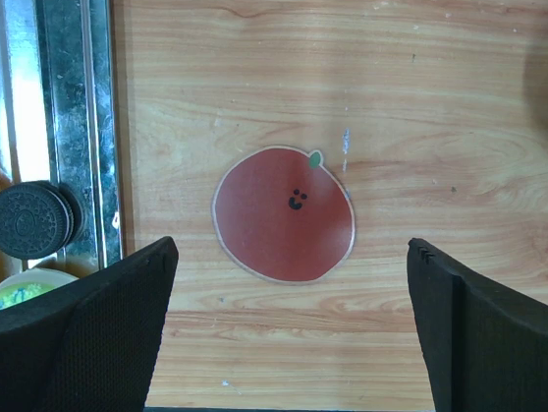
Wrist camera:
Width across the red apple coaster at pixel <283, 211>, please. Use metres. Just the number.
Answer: 0.081
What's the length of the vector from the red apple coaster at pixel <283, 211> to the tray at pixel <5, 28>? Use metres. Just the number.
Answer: 0.190
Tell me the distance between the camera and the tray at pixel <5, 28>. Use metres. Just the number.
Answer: 0.238
